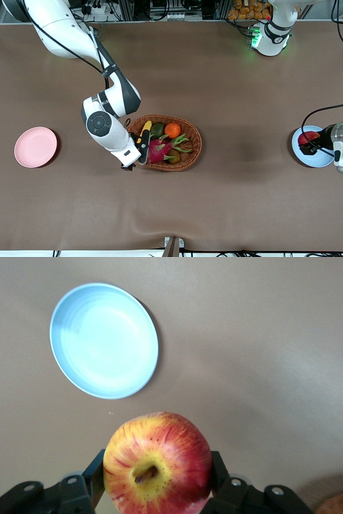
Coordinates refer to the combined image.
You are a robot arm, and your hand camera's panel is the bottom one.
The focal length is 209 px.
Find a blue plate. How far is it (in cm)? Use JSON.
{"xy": [104, 340], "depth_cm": 37.9}
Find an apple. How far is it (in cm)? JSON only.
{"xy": [158, 463], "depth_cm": 11.5}
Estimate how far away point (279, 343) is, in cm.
34.4
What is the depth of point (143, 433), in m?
0.119
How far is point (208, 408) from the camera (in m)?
0.401
